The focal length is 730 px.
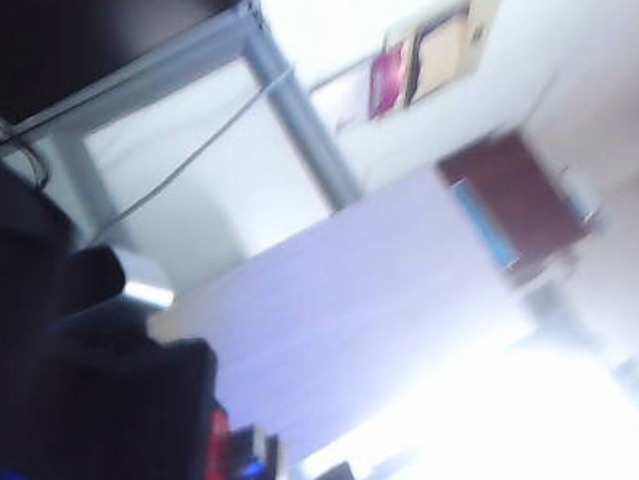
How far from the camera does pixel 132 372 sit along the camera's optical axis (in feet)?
0.62

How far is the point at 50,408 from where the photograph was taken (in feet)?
0.56

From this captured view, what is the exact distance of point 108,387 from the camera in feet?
0.60

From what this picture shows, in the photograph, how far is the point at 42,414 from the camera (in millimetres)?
167

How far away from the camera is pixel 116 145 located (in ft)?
2.83

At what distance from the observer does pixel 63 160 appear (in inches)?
32.68

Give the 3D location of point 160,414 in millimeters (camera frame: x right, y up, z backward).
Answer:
(-40, -44, -185)

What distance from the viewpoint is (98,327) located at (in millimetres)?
256

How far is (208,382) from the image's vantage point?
0.632 ft

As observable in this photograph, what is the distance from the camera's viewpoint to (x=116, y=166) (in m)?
0.86
